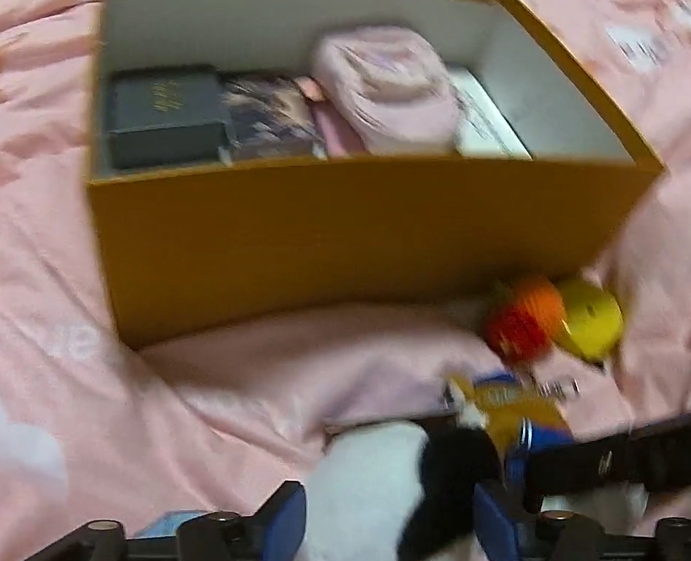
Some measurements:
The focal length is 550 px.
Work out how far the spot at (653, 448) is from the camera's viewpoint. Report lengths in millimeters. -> 125
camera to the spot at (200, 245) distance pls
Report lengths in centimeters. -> 21.5
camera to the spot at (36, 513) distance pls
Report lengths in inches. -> 6.5
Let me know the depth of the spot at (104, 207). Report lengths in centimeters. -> 18.2
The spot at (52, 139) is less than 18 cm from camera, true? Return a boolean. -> False
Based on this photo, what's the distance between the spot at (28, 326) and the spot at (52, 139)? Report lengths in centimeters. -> 16.6
